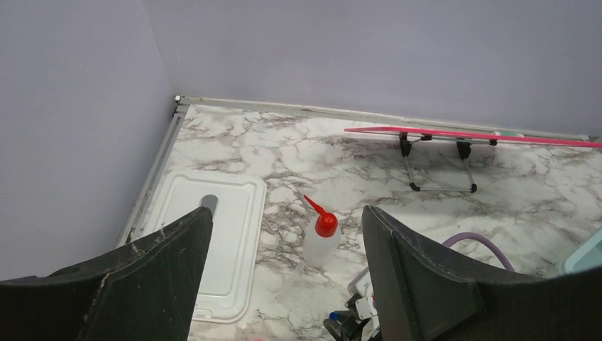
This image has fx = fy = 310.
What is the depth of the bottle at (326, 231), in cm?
50.5
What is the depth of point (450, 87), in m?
0.752
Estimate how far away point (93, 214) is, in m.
0.527
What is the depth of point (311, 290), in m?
0.546
